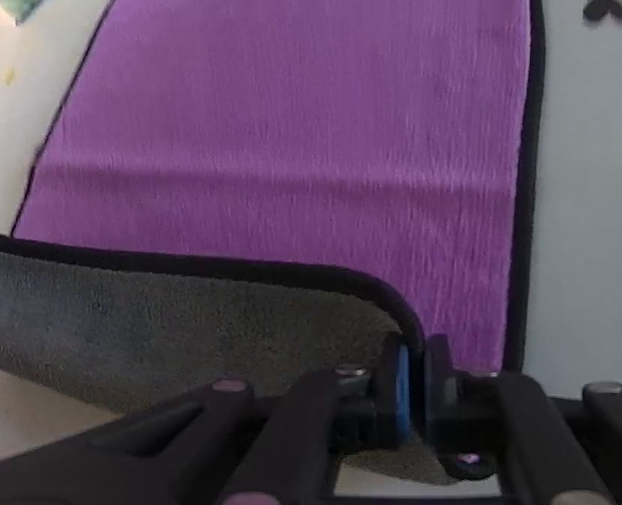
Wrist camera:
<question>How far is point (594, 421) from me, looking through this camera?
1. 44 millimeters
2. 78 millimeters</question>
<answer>2.</answer>
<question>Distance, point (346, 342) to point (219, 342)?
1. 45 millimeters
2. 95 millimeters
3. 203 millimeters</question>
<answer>1.</answer>
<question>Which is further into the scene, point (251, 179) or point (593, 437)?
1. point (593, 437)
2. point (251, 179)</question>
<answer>2.</answer>
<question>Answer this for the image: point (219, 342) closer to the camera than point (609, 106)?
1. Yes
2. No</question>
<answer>1.</answer>
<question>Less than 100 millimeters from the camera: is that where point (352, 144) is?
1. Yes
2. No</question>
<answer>2.</answer>
